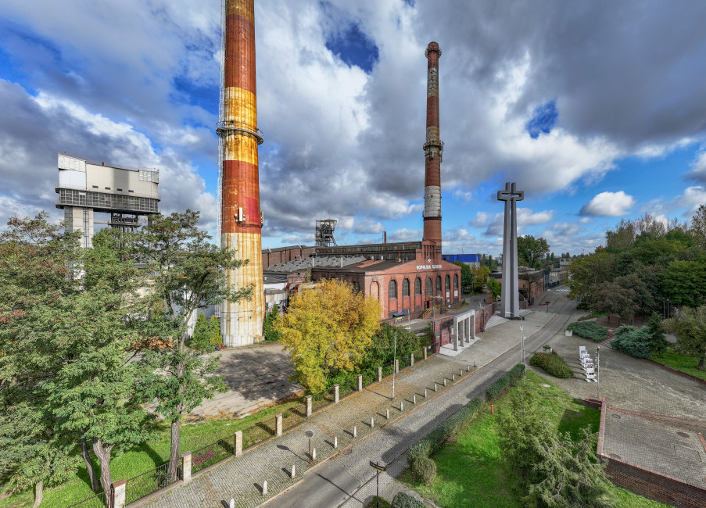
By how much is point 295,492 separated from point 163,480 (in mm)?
7023

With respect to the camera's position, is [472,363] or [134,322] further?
[472,363]

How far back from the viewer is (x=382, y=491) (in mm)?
14289

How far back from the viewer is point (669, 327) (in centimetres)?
3023

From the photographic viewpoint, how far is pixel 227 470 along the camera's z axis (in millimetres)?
15523

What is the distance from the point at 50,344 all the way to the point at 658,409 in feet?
123

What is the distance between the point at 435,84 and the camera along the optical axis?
202 feet

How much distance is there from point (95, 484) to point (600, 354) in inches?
1823

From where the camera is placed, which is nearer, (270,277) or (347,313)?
(347,313)

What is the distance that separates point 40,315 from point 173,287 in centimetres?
524

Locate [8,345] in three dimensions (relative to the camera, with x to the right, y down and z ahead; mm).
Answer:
(-15061, 3979, 12484)

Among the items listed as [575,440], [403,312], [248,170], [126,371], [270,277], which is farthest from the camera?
[270,277]

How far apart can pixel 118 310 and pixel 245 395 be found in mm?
14618

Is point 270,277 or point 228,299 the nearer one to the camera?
point 228,299

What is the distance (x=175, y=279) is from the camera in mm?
16016

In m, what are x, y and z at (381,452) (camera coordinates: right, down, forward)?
(1.73, 11.88, 17.12)

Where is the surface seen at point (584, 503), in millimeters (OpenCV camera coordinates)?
(8249, 8904, 10188)

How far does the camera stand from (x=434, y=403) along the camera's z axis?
74.3 ft

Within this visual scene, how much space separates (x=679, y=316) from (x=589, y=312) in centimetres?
2715

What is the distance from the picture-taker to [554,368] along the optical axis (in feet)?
92.8

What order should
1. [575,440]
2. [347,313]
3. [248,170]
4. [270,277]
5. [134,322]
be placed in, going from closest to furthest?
[134,322]
[575,440]
[347,313]
[248,170]
[270,277]

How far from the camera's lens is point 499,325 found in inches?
1809

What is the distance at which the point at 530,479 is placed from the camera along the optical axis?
38.2 ft
